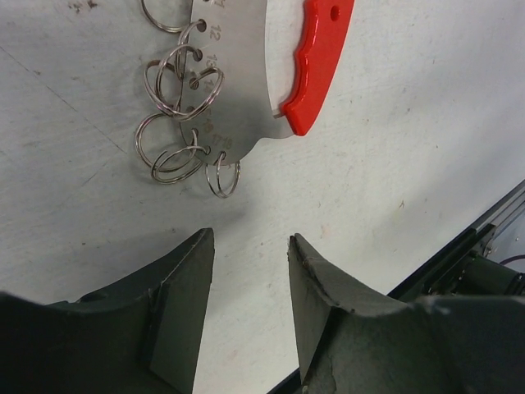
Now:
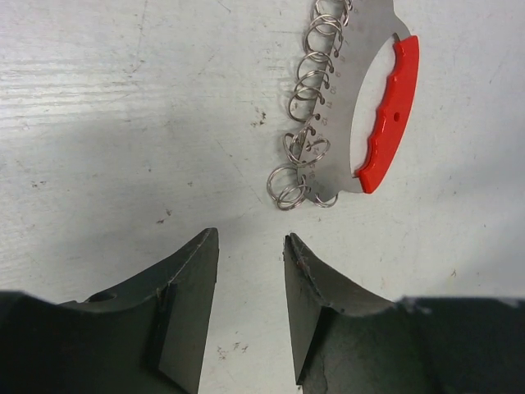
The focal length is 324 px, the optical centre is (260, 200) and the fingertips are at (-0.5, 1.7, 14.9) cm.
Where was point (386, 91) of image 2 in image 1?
out of view
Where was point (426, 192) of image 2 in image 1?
[375, 112]
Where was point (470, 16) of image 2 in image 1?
out of view
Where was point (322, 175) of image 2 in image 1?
[226, 124]
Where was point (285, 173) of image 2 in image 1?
[162, 122]
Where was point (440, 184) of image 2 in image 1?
[392, 99]
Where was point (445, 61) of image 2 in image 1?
out of view
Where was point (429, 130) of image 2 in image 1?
[382, 22]
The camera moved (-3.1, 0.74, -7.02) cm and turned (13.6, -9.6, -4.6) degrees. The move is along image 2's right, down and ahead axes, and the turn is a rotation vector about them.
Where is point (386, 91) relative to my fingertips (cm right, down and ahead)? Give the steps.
In image 1: out of view, so can't triangulate
Depth: about 23.2 cm
Right of the camera = (x - centre x) * depth / focal length = (386 - 260) * 23.2 / 324 = 9.0 cm
Down from the camera = (y - centre y) * depth / focal length = (91 - 200) * 23.2 / 324 = -7.8 cm
From the fingertips = (right, down, depth) - fingertips = (9.0, -7.8, 23.2) - (-0.5, 1.7, 14.9) = (9.5, -9.5, 8.3) cm
Is that point where the fingertips would close? no
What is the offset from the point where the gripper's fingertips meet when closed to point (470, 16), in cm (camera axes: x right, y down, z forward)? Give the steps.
In image 1: out of view, so can't triangulate
Depth: about 26.1 cm
Right of the camera: about 17.2 cm
Down from the camera: about -15.0 cm
From the fingertips = (right, down, depth) - fingertips = (17.2, -15.0, 26.1) - (-0.5, 1.7, 14.9) = (17.7, -16.7, 11.2) cm
Is that point where the fingertips would close? no
